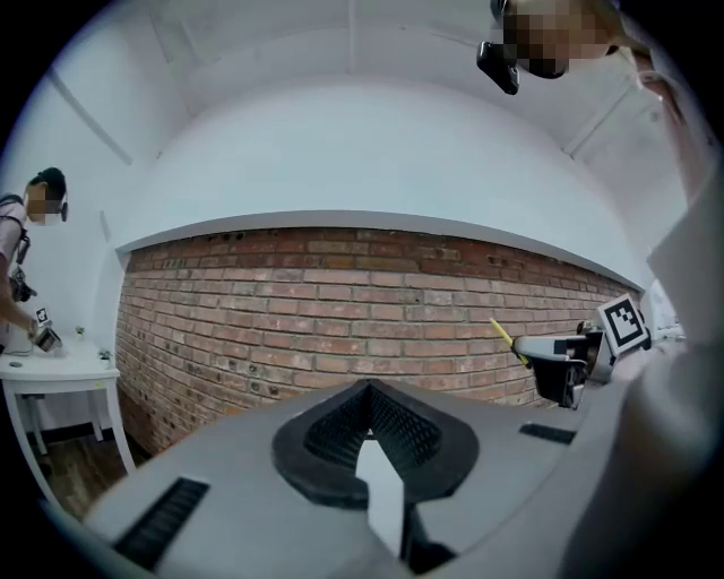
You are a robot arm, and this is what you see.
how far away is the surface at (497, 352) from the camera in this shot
52.9 cm
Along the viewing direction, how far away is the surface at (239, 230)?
58.4 cm
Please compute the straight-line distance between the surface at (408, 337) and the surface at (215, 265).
84.3 cm
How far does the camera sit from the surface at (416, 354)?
53.1 cm
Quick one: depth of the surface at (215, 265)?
60.3 cm
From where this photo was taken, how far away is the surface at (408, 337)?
54.4 cm
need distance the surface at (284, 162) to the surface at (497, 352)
110.5 cm
